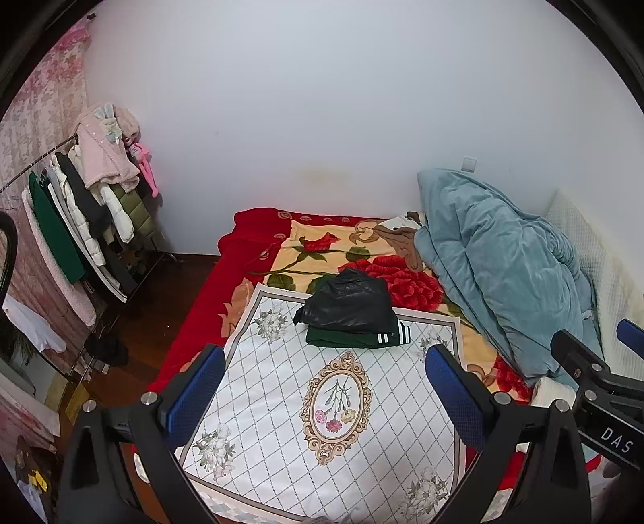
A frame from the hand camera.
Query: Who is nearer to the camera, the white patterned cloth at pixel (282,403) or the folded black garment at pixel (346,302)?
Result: Pretty sure it's the white patterned cloth.
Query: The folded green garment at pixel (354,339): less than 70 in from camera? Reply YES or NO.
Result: YES
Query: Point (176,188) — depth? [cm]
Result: Point (176,188) sits about 134.2 cm away.
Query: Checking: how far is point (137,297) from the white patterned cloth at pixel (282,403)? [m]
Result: ~1.568 m
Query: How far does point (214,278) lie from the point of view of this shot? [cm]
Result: 100.5 cm or so.
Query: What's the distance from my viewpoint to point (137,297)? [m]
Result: 1.484 m or so.
